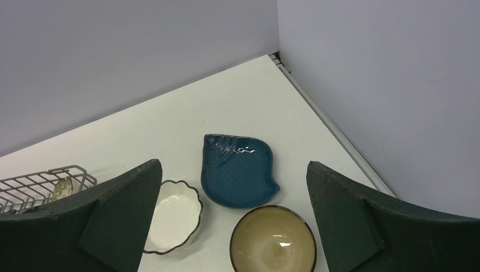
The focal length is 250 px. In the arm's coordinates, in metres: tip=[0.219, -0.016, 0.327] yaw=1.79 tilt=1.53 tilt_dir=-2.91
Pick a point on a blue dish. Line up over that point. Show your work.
Blue dish: at (239, 184)
Going straight down, the gripper lands at: (272, 266)
Gap right in the picture ≈ -0.055 m
Gap up in the picture ≈ 0.150 m
Picture right, in the arm's axes = (cos(yaw), sin(yaw)) = (cos(1.79), sin(1.79)) = (-0.217, 0.976)
Picture up, in the arm's axes = (-sin(yaw), cos(yaw)) = (-0.976, -0.217)
Move = gap right * picture right + gap up * picture up = -0.055 * (-0.217, 0.976) + 0.150 * (-0.976, -0.217) = (-0.134, -0.086) m
Target = tip + move = (0.219, -0.016) + (-0.134, -0.086) = (0.085, -0.102) m
Distance to move = sqrt((-0.134)^2 + (-0.086)^2) = 0.159 m
Already lined up (within 0.02 m)? 0.159 >= 0.02, so no
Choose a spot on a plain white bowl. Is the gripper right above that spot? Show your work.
Plain white bowl: at (179, 208)
Going straight down, the gripper lands at: (272, 266)
Gap right in the picture ≈ -0.180 m
Gap up in the picture ≈ 0.112 m
Picture right, in the arm's axes = (cos(yaw), sin(yaw)) = (cos(1.79), sin(1.79)) = (-0.217, 0.976)
Picture up, in the arm's axes = (-sin(yaw), cos(yaw)) = (-0.976, -0.217)
Move = gap right * picture right + gap up * picture up = -0.180 * (-0.217, 0.976) + 0.112 * (-0.976, -0.217) = (-0.070, -0.200) m
Target = tip + move = (0.219, -0.016) + (-0.070, -0.200) = (0.149, -0.216) m
Distance to move = sqrt((-0.070)^2 + (-0.200)^2) = 0.212 m
Lined up (within 0.02 m)? 0.212 >= 0.02, so no
